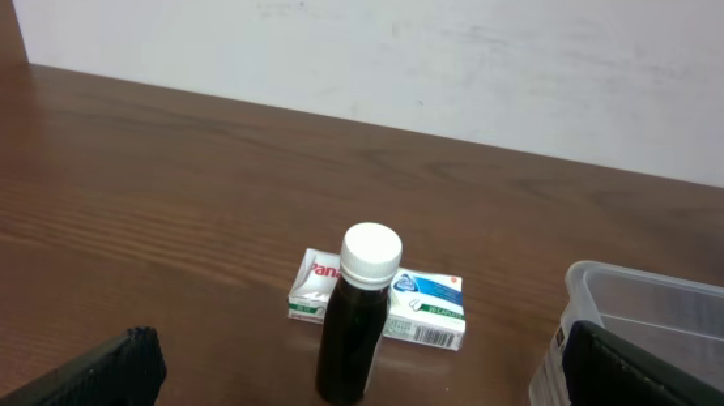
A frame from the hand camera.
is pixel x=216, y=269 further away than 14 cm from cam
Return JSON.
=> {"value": true}
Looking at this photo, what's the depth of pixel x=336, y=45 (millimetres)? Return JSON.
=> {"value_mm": 567}
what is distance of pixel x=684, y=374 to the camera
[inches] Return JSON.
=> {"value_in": 2.7}
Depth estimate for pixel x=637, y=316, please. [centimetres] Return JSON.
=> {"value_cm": 25.4}
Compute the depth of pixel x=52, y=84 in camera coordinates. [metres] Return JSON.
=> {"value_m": 0.581}
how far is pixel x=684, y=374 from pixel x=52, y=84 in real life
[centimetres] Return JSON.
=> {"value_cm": 73.5}
